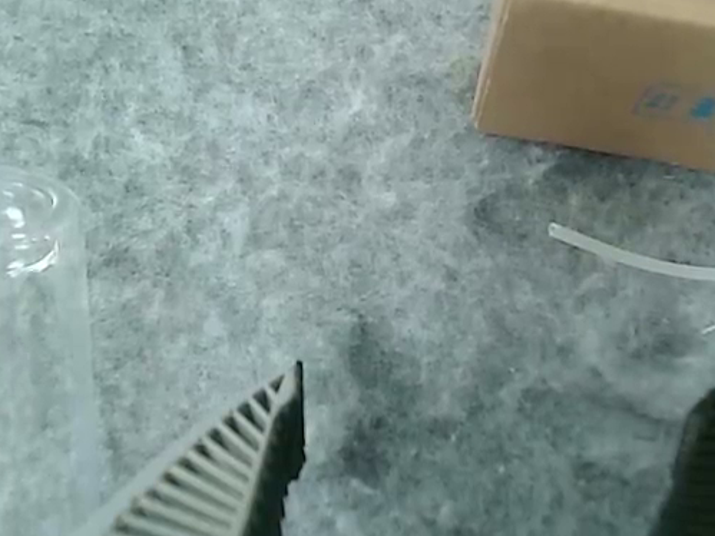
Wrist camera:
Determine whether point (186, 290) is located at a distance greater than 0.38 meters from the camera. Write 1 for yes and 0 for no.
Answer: 0
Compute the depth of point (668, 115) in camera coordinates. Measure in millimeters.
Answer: 129 millimeters
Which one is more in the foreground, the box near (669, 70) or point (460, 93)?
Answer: the box near (669, 70)
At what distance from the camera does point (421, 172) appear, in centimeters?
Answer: 15.6 centimeters
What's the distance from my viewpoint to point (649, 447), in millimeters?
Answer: 135 millimeters
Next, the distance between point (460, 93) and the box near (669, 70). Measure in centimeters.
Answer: 5.4 centimeters
